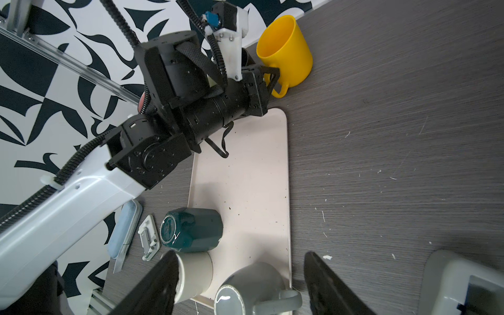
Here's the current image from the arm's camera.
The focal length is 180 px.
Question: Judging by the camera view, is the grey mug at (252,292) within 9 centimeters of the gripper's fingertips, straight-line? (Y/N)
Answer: N

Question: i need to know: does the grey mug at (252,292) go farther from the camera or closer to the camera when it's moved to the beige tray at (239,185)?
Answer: farther

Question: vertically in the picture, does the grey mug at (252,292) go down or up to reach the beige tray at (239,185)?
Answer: up

